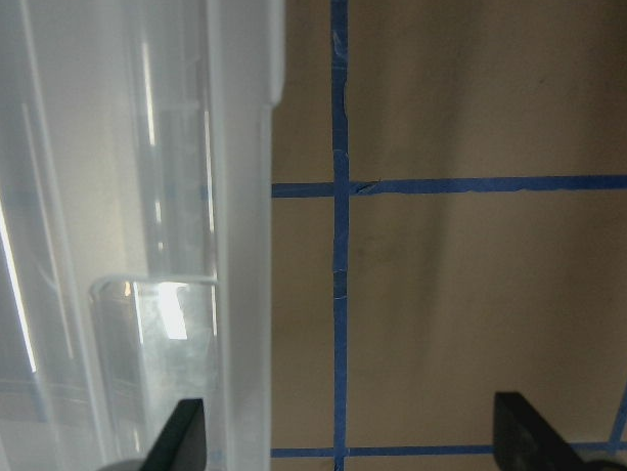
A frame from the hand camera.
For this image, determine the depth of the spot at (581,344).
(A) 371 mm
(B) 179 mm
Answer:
(A) 371 mm
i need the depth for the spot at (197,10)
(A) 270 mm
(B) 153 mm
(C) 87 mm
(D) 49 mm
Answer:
(A) 270 mm
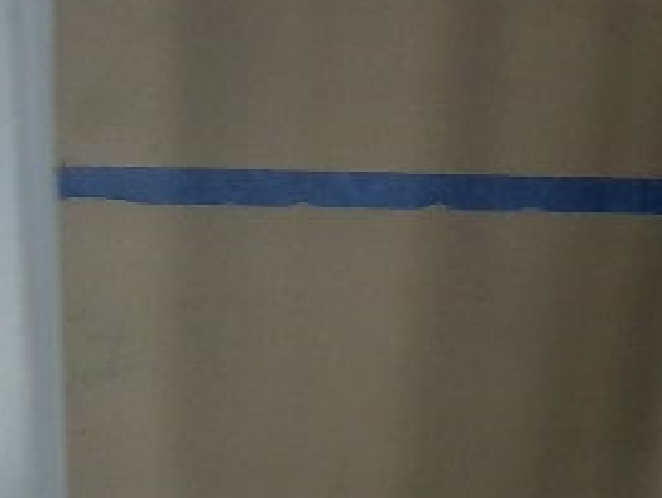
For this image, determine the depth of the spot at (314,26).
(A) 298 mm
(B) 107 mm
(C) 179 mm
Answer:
(A) 298 mm
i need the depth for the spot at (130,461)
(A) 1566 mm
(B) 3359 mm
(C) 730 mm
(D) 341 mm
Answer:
(D) 341 mm
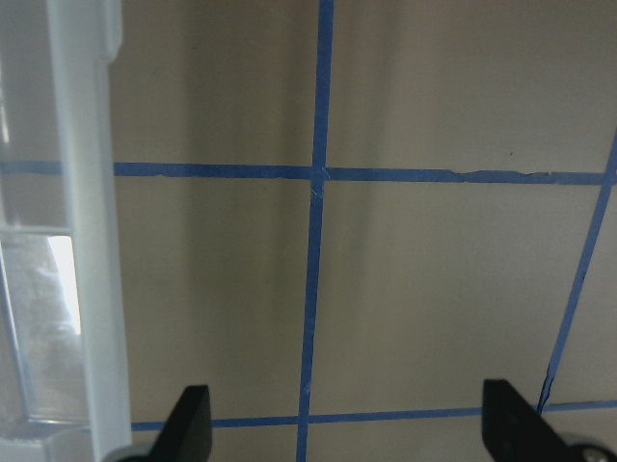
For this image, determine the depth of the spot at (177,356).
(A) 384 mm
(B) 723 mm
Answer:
(A) 384 mm
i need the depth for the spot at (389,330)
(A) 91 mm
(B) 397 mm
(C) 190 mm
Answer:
(B) 397 mm
